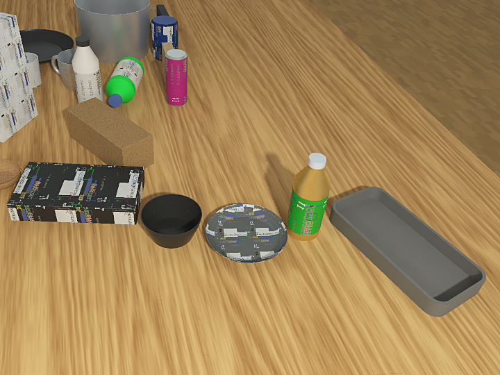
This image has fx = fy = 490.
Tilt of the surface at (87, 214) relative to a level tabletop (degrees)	90°
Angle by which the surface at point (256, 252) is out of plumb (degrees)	90°
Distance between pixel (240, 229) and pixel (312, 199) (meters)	0.154 metres
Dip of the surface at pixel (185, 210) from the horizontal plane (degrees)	71°
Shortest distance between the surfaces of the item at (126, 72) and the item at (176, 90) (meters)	0.073 metres
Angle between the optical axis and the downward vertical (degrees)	50°
